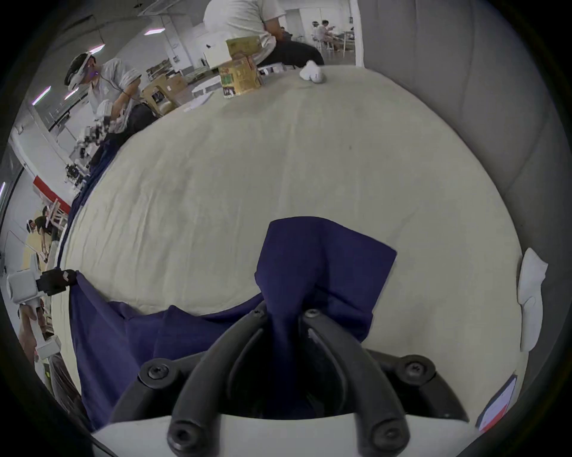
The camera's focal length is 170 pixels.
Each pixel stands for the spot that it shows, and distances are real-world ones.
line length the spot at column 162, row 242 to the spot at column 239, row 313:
142 mm
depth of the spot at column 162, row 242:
173 mm
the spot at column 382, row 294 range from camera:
111 mm
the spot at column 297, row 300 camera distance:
91 mm
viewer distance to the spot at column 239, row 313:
109 mm
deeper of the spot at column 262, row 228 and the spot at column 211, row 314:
The spot at column 262, row 228
